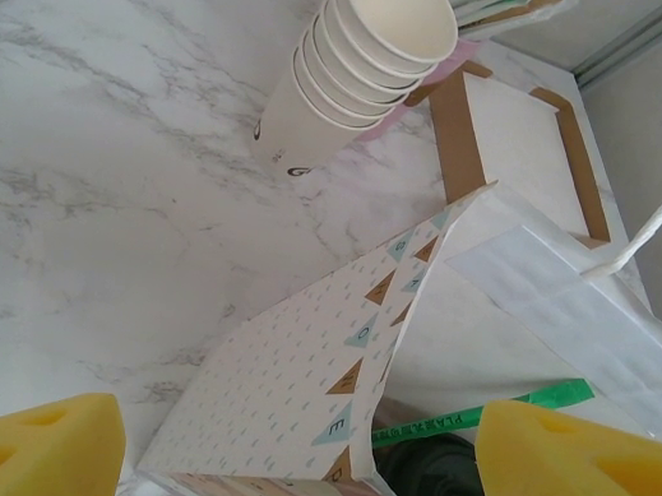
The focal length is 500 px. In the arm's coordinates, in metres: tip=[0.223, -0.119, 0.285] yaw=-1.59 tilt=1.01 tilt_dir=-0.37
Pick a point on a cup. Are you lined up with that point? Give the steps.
Cup: pixel (396, 12)
Spot straight below the gripper: (96, 462)
Offset right in the image ≈ 0.118 m
Offset up in the image ≈ 0.279 m
Image right, in the arm's axes = (cos(yaw), sin(yaw)) = (cos(-1.59), sin(-1.59)) = (-0.019, -1.000)
Image up, in the arm's axes = (-sin(yaw), cos(yaw)) = (1.000, -0.019)
Move = offset right × image right + offset up × image up = 0.118 × (-0.019, -1.000) + 0.279 × (1.000, -0.019) = (0.277, -0.123) m
New position = tip + move = (0.223, -0.119) + (0.277, -0.123) = (0.500, -0.242) m
Length of the move = √(0.277² + (-0.123)²) = 0.303 m
Lined up (within 0.02 m)? 0.303 ≥ 0.02, so no
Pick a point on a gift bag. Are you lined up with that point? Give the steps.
Gift bag: pixel (475, 309)
Spot straight below the gripper: (96, 462)
Offset right in the image ≈ 0.129 m
Offset up in the image ≈ 0.065 m
Image right, in the arm's axes = (cos(yaw), sin(yaw)) = (cos(-1.59), sin(-1.59)) = (-0.019, -1.000)
Image up, in the arm's axes = (-sin(yaw), cos(yaw)) = (1.000, -0.019)
Move = offset right × image right + offset up × image up = 0.129 × (-0.019, -1.000) + 0.065 × (1.000, -0.019) = (0.063, -0.130) m
New position = tip + move = (0.223, -0.119) + (0.063, -0.130) = (0.286, -0.249) m
Length of the move = √(0.063² + (-0.130)²) = 0.144 m
Lined up (within 0.02 m)? 0.144 ≥ 0.02, so no
